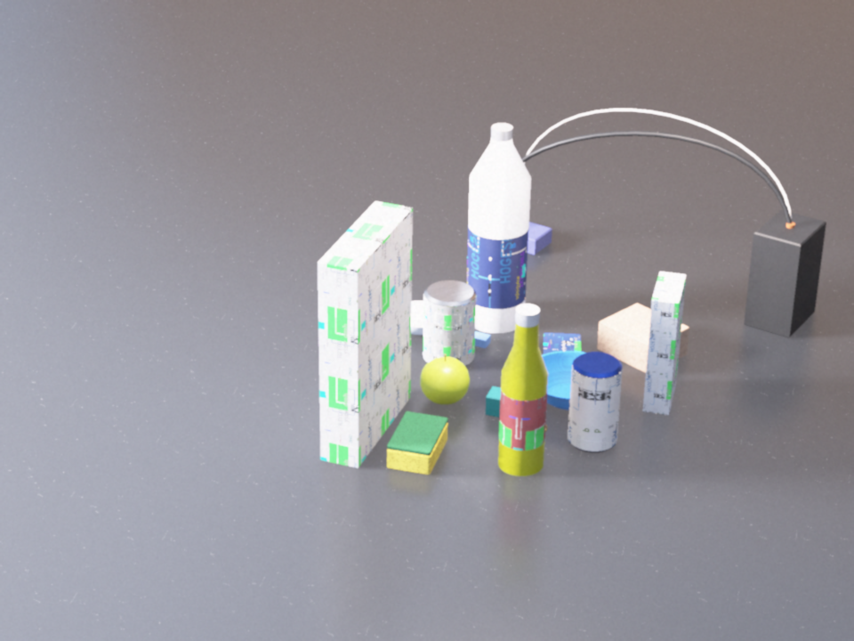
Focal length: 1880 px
If I'm looking through this camera, how far away is the block at column 481, row 339? Use feet.
=> 9.0 feet
depth of the can at column 449, row 321
Use feet.
=> 8.7 feet
Next, the distance between the box at column 365, row 332 and the block at column 481, row 339. Use feet.
=> 1.3 feet
the depth at the box at column 365, row 332? Use feet.
=> 7.8 feet
Please tell me the depth of the point at column 718, row 476 as seen from the camera. Use feet.
=> 8.0 feet
In this picture, how far from the camera is the point at column 402, row 350? Use feet.
=> 8.3 feet
How far is the point at column 426, row 583 from me, looking through this camera? Use feet.
=> 7.4 feet
5 feet: is the point at column 468, row 339 farther than that from the camera? (yes/no)
=> yes
